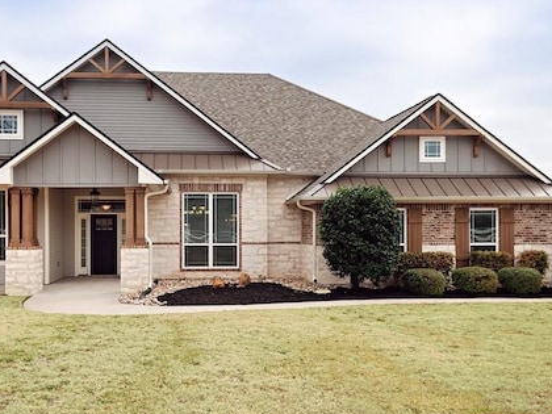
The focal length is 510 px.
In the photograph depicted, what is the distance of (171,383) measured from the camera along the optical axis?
19.7ft

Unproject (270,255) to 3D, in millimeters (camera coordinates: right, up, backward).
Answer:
(-213, -1572, -16451)

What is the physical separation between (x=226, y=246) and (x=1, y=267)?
6.90m

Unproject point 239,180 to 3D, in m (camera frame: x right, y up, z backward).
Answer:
(-1.16, 0.83, -16.07)

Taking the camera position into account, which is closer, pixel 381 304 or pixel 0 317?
pixel 0 317

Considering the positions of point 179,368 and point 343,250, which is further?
point 343,250

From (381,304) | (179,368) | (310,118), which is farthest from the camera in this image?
(310,118)

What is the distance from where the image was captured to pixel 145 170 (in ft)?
43.4

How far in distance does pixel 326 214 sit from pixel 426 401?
8.94m

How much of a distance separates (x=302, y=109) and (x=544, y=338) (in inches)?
524

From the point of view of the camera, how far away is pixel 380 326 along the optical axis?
32.8 feet

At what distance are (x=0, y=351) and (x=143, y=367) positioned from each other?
7.94 feet

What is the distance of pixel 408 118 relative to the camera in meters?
16.2

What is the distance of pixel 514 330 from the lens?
32.5 feet

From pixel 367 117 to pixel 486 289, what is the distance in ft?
28.3

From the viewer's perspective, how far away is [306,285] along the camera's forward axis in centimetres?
1528

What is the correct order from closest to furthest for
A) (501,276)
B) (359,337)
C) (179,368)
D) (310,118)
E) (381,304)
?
(179,368) < (359,337) < (381,304) < (501,276) < (310,118)

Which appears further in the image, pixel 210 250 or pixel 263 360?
pixel 210 250

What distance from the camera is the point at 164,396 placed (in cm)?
553

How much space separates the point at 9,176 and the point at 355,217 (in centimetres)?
926

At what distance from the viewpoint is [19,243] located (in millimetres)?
12973

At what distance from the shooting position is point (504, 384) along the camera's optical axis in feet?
21.1

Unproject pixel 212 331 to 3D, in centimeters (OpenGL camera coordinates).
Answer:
(-115, -224, -900)
